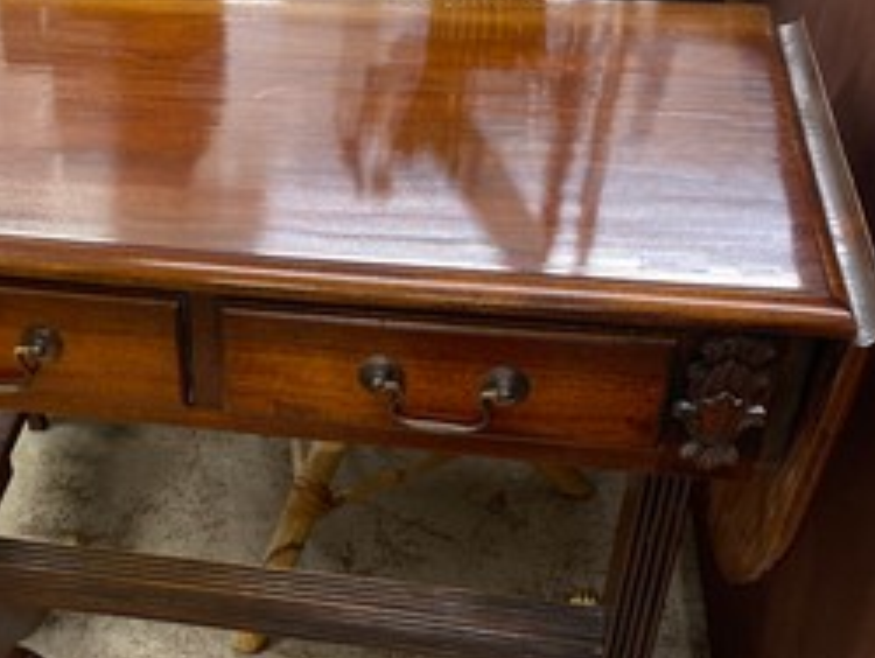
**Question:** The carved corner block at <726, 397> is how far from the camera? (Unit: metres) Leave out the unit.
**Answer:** 1.23

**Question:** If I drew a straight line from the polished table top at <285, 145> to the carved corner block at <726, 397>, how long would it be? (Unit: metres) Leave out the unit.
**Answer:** 0.39

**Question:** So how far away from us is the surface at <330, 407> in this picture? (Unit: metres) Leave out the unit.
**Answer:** 1.31

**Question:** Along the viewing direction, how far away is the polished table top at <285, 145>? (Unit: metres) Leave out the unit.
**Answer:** 1.35

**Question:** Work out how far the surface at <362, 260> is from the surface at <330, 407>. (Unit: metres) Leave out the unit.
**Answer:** 0.14

